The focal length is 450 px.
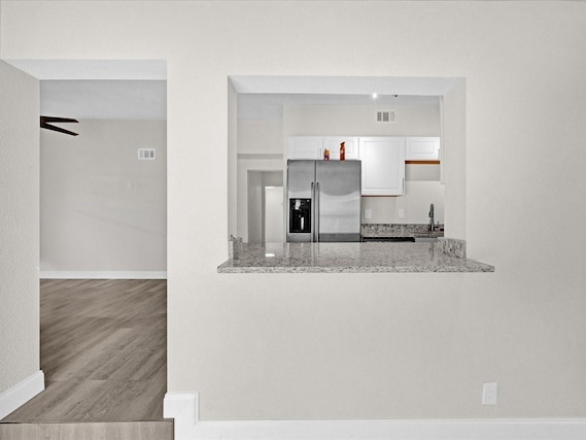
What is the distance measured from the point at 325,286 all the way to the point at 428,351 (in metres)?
0.61

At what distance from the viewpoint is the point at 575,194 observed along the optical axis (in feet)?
7.23

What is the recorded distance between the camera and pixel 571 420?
2.18 m

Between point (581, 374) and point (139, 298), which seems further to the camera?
point (139, 298)

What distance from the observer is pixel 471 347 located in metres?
2.19

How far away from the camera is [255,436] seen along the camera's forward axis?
220 cm

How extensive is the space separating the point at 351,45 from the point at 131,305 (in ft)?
13.0

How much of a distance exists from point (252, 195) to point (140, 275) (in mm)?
2246

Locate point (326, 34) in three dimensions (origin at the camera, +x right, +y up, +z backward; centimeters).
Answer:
(17, 92, -222)

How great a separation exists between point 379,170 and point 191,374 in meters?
3.81

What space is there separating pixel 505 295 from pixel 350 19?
158 cm

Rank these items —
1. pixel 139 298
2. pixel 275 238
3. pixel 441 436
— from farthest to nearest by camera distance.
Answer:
pixel 275 238
pixel 139 298
pixel 441 436

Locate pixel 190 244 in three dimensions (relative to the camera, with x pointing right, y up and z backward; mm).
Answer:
(-511, -123, -2229)

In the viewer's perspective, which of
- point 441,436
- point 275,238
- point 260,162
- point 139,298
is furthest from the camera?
point 275,238

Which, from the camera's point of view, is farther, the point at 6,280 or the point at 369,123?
the point at 369,123

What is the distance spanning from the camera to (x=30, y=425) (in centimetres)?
224

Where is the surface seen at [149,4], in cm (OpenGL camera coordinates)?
(-70, 105, -221)

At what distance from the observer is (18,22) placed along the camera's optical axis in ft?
7.23

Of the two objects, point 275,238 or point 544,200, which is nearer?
point 544,200

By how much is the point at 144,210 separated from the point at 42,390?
14.8 ft

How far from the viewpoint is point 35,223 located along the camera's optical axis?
2.59 m

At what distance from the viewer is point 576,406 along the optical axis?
2189mm

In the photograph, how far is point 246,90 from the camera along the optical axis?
96.3 inches
